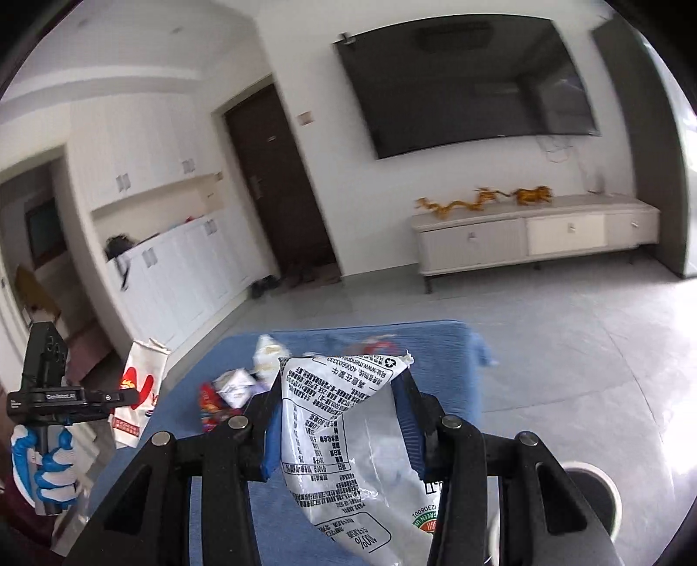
Find the depth of the spot at (512, 365).
Around 85.5cm
distance camera the spot at (435, 123)
Around 124.0cm
does the spot at (459, 366) sit further than 87cm away from the lens
No
